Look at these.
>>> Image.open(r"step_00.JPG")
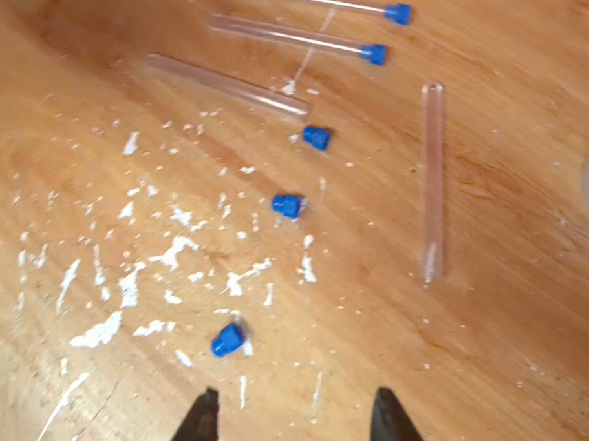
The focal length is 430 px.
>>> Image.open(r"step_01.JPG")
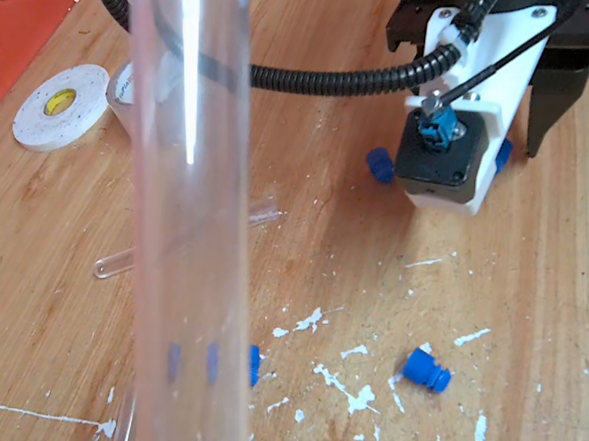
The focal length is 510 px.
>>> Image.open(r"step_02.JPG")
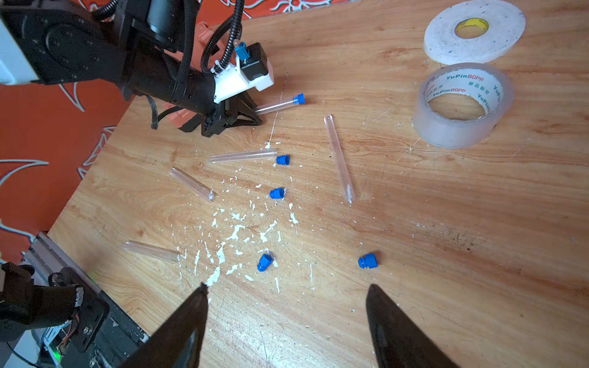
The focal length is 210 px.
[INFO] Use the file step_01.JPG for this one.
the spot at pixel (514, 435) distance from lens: 25.8 cm
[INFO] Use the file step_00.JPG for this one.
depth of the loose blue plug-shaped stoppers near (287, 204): 33.0 cm
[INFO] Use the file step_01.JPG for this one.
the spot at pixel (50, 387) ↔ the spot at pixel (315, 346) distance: 18.8 cm
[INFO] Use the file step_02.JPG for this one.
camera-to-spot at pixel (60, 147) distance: 57.9 cm
